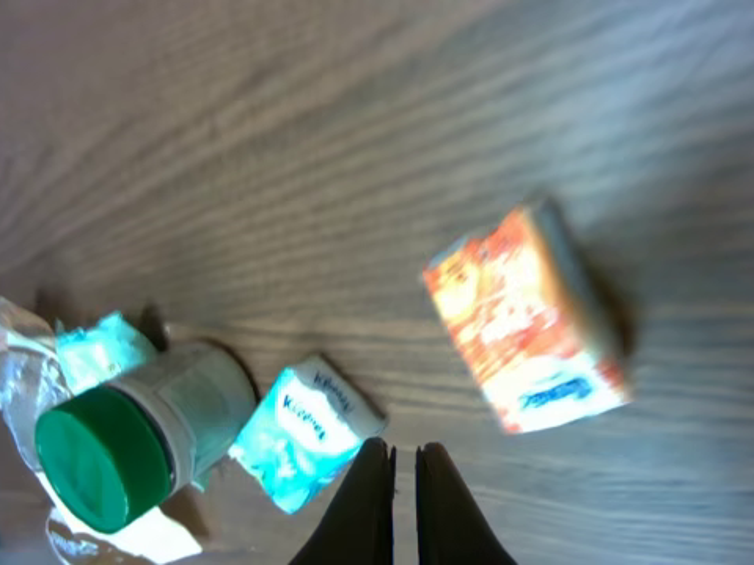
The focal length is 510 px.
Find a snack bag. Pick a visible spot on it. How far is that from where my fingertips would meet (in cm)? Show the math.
Where the fingertips would meet: at (416, 467), depth ~ 9.5 cm
Snack bag: at (533, 331), depth ~ 17.2 cm
Ahead = object depth - fingertip depth = 17.2 - 9.5 = 7.7 cm
Right of the fingertips ~ 3.9 cm
Down from the fingertips ~ -1.8 cm
Distance = sqrt(ahead**2 + right**2 + down**2) = sqrt(7.7**2 + 3.9**2 + (-1.8)**2) = 8.8 cm
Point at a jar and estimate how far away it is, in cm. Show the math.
Pixel: (137, 437)
Opposite edges: (117, 378), (184, 486)
Apparent size = sqrt((184 - 117)**2 + (486 - 378)**2) = 127 px
Actual size ~ 6.2 cm
Depth = focal length * actual size / apparent size = 510 * 6.2 / 127 = 24.9 cm
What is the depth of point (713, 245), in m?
0.17
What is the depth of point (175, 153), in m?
0.27
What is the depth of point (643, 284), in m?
0.18
